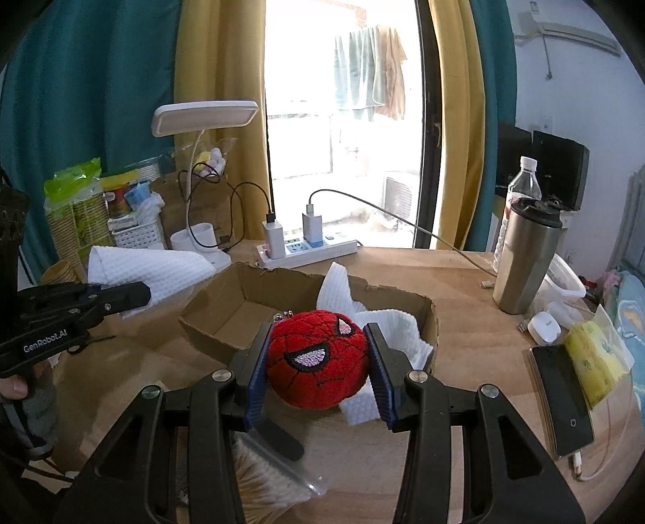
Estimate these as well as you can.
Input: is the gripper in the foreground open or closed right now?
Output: It's closed around an object.
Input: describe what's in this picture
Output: A black gripper holds a red Spider-Man face ball over a cluttered wooden table with an open cardboard box, a power strip, a desk lamp, a steel tumbler and a phone, in front of a bright window with teal and yellow curtains.
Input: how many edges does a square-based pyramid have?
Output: A square-based pyramid has eight edges.
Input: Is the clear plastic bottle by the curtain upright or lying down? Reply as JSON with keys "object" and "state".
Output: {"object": "clear plastic bottle", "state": "upright"}
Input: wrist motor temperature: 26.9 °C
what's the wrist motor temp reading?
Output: 26.9 °C
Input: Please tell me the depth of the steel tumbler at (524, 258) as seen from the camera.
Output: 253 millimetres
